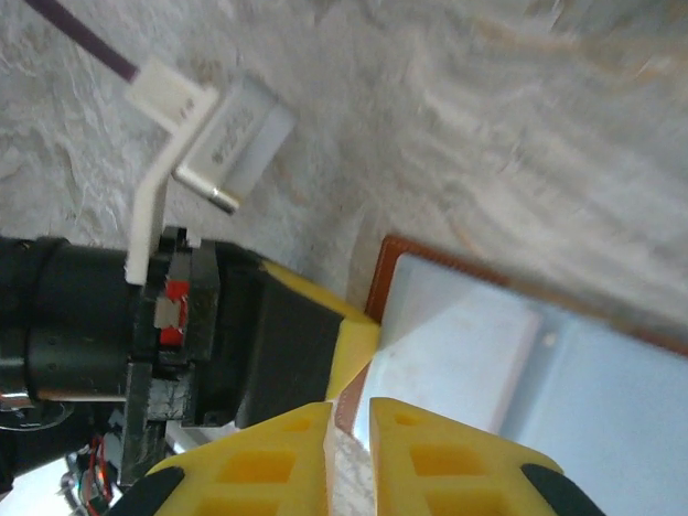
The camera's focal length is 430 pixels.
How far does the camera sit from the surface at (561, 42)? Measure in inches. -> about 6.0 inches
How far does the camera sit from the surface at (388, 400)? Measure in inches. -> about 3.5 inches
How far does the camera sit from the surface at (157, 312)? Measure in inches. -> about 4.9 inches
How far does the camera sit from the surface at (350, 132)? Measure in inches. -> about 8.1 inches
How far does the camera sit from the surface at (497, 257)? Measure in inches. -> about 6.8 inches
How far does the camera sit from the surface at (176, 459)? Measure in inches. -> about 2.7 inches
